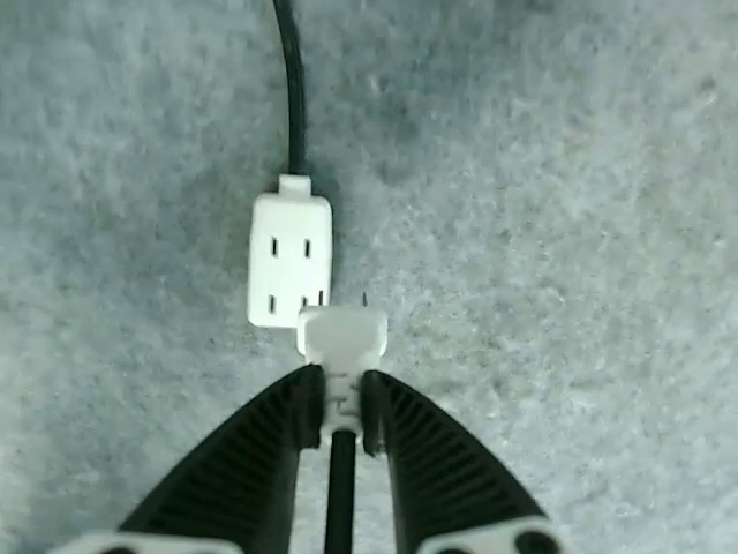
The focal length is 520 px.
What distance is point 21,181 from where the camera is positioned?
0.187 m

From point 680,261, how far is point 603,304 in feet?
0.133

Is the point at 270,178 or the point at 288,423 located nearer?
the point at 288,423

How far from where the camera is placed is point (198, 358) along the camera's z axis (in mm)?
215

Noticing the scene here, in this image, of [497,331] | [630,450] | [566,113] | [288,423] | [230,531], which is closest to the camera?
[230,531]

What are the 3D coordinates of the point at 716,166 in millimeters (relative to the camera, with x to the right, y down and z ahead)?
(146, -49, 229)

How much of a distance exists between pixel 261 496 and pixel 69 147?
0.158m

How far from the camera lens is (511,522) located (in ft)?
0.259

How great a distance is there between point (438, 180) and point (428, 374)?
3.39 inches

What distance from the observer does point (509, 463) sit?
25.5cm

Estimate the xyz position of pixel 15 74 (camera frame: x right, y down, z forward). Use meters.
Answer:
(-0.126, -0.070, 0.178)

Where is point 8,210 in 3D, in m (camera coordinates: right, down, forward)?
(-0.136, -0.024, 0.188)

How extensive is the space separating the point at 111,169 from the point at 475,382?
0.569 ft

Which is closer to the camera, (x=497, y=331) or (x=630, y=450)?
(x=497, y=331)

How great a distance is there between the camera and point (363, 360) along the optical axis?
12.8 centimetres

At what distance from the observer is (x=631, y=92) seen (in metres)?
0.213

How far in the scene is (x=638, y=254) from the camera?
9.23 inches

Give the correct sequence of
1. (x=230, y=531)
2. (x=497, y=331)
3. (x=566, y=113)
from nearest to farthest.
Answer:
(x=230, y=531) → (x=566, y=113) → (x=497, y=331)

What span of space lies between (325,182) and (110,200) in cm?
8.0

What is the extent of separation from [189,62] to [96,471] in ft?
0.560

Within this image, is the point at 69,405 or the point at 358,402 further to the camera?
the point at 69,405

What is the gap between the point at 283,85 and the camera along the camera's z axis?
0.626 ft

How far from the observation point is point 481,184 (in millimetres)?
213
